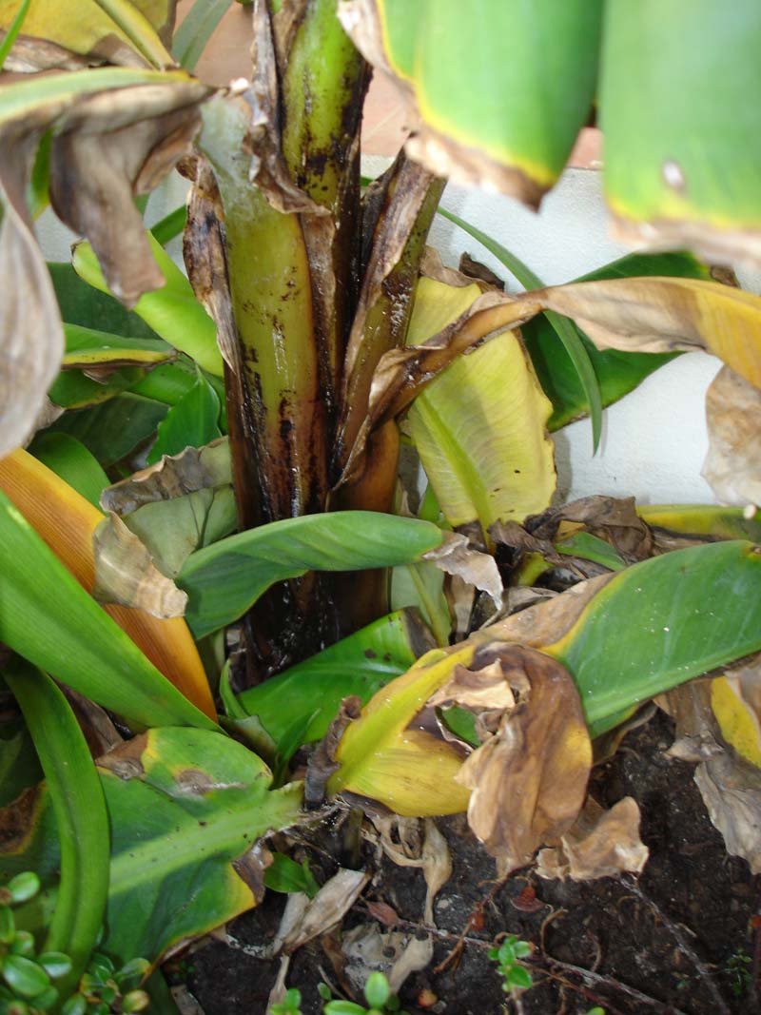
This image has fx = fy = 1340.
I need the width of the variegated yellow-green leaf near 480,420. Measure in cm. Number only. 11.2
